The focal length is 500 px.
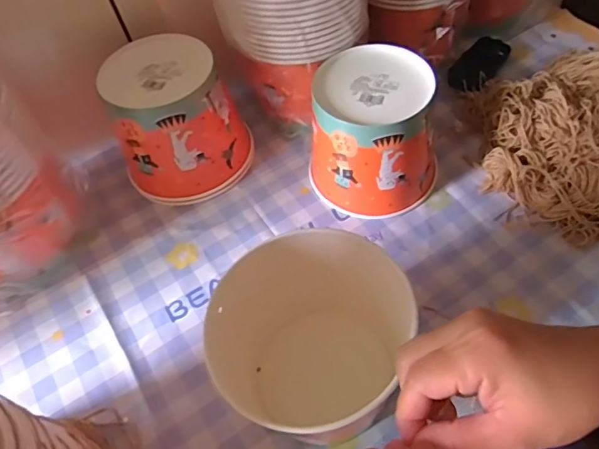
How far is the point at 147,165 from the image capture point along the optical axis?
0.605m

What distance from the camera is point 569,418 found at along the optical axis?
227 mm

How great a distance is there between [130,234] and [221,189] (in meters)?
0.123

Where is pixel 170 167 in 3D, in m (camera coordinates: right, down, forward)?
(-0.151, -0.068, 0.600)

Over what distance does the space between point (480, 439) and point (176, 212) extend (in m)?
0.480

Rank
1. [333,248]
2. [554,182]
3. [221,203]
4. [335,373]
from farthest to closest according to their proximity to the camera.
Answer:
[221,203]
[554,182]
[335,373]
[333,248]

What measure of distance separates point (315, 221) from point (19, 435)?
35.7 centimetres

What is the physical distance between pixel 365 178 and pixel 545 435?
0.358 metres

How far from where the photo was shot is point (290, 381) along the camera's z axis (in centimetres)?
49.7

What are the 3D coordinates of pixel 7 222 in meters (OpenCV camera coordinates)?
(-0.283, -0.002, 0.507)

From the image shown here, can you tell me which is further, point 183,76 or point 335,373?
point 183,76

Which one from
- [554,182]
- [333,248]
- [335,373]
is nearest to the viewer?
[333,248]

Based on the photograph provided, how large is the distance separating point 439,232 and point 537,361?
0.348m

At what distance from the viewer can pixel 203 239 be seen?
23.85 inches

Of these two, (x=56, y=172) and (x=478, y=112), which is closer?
(x=56, y=172)

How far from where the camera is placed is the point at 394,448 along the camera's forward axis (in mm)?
254

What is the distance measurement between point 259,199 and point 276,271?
143 millimetres

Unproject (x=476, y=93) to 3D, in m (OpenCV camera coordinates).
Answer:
(0.236, -0.175, 0.648)

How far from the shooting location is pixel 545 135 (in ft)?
1.867

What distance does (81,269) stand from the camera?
1.975 ft

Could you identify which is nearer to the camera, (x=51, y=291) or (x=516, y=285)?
(x=516, y=285)

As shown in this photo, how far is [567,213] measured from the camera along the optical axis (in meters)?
0.539

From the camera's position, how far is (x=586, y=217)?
530 mm
